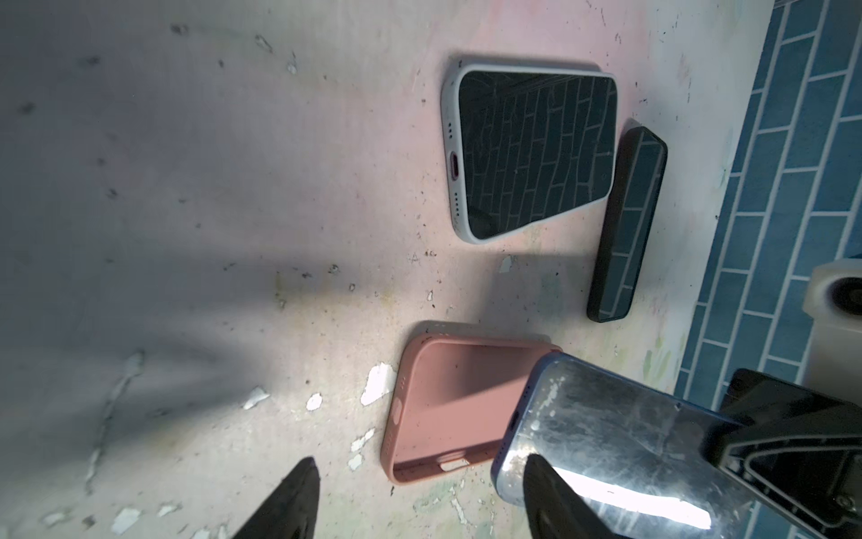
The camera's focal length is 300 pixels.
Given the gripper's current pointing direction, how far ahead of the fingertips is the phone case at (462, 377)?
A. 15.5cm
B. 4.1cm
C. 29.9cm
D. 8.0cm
D

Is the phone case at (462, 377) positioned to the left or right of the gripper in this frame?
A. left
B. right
B

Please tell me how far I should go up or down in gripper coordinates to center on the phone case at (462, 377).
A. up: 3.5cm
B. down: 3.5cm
B

